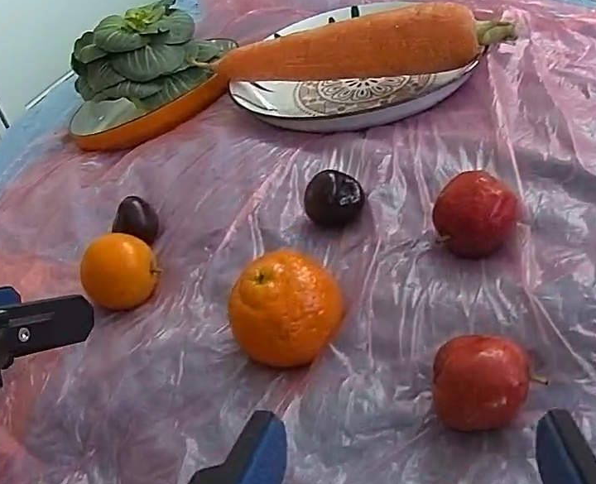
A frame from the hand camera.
Between the spot at (x=154, y=320) and the spot at (x=174, y=103), the lens is nearest to the spot at (x=154, y=320).
The spot at (x=493, y=104) sits twenty-seven centimetres from the camera.
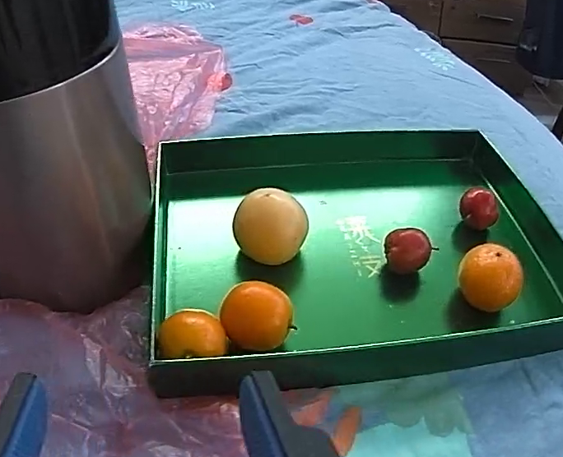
Between the spot at (x=147, y=437) and the spot at (x=434, y=270), the lens is nearest to the spot at (x=147, y=437).
The spot at (x=31, y=356) sits twenty-six centimetres from the camera.
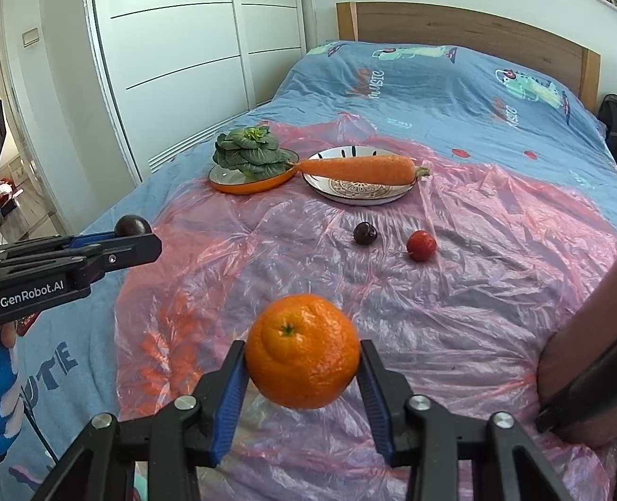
Between the spot at (x=503, y=206) and the spot at (x=364, y=500), the lens is nearest to the spot at (x=364, y=500).
The spot at (x=99, y=97) sits sixty-nine centimetres from the camera.
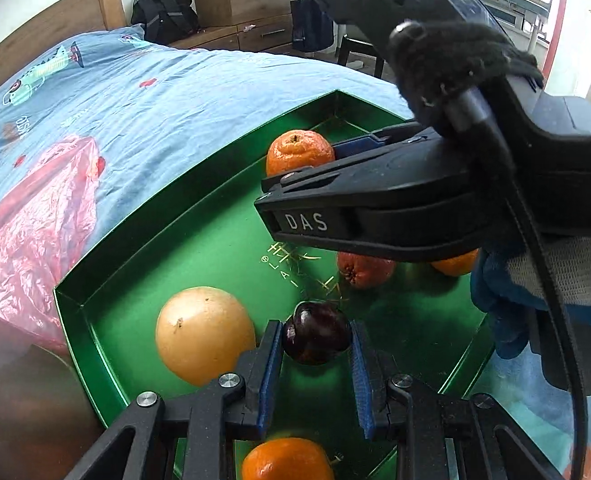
Between the spot at (x=188, y=328) and the spot at (x=287, y=22), the lens is nearest to the spot at (x=188, y=328).
The spot at (x=226, y=33) sits one hundred thirteen centimetres from the camera.
